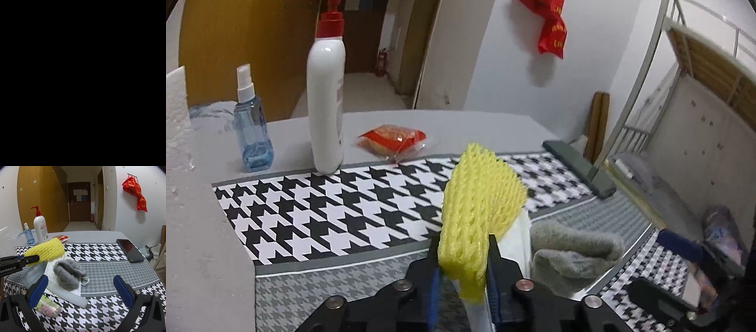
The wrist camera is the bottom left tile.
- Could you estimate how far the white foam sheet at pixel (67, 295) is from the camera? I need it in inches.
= 5.9
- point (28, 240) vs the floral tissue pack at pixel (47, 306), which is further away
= point (28, 240)
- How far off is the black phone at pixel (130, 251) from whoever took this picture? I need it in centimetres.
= 28.0
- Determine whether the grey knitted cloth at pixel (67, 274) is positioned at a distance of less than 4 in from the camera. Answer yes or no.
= no
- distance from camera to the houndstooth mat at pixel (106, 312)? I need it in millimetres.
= 119
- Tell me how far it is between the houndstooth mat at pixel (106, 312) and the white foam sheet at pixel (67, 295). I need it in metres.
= 0.095
